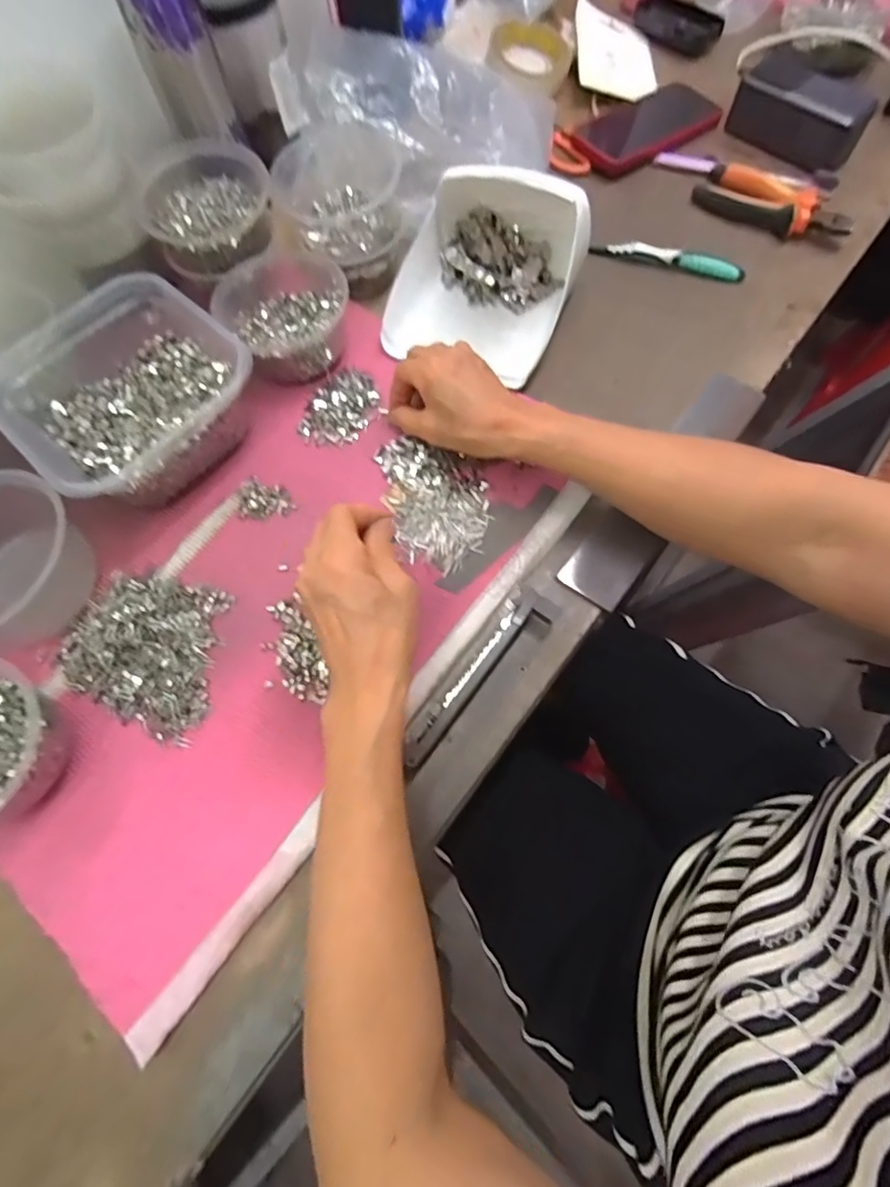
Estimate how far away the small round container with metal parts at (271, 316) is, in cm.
48.2
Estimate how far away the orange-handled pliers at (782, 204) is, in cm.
53.3
